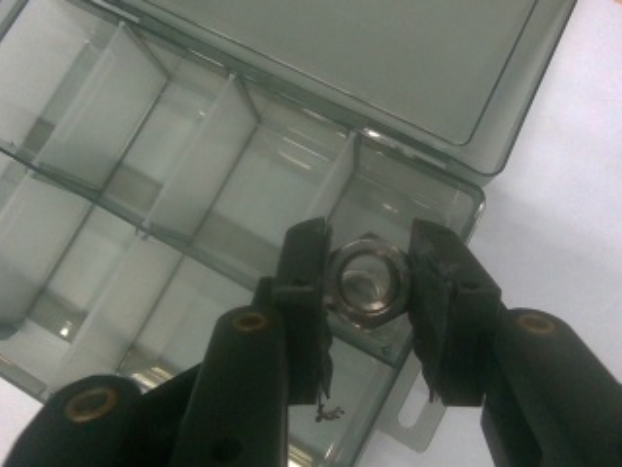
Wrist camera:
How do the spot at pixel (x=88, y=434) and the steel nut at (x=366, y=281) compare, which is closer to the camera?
The spot at pixel (x=88, y=434)
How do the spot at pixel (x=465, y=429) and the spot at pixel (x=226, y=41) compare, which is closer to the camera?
The spot at pixel (x=465, y=429)
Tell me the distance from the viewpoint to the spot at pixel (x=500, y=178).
177 mm
